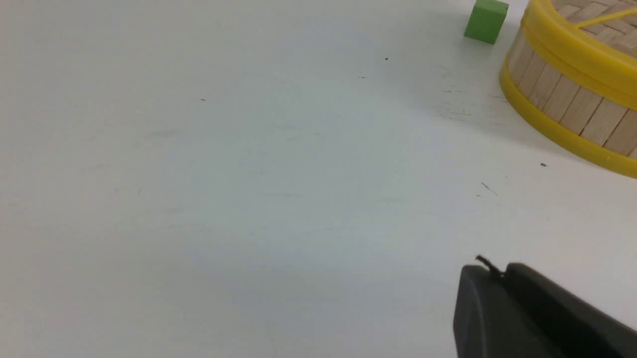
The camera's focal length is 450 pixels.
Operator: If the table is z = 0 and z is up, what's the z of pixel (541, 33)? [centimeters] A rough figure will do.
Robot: 7cm
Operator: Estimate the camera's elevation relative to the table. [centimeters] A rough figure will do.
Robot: 21cm
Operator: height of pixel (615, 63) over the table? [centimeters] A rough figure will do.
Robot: 8cm
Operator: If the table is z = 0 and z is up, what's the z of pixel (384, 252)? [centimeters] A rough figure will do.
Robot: 0cm
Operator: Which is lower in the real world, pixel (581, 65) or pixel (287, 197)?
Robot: pixel (287, 197)
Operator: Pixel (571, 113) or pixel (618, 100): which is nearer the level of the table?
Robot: pixel (571, 113)
